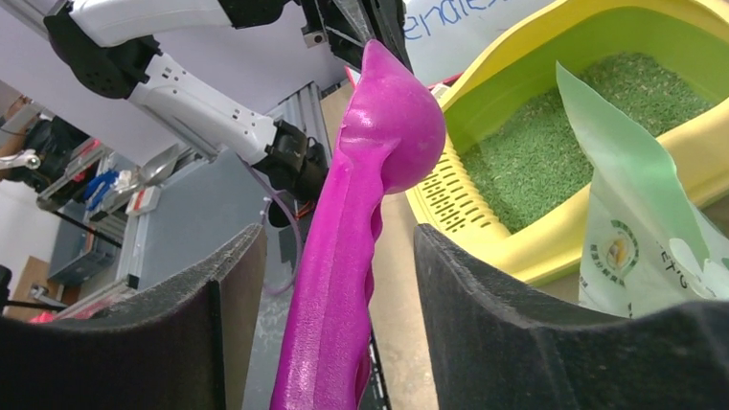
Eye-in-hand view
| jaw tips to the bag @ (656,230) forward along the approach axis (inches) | 1.0 |
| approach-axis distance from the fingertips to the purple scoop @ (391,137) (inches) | 1.7 |
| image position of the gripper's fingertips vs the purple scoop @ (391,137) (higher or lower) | lower |
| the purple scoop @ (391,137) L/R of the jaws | right |
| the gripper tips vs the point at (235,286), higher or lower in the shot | higher |
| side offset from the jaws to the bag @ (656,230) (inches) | 6.0 right |
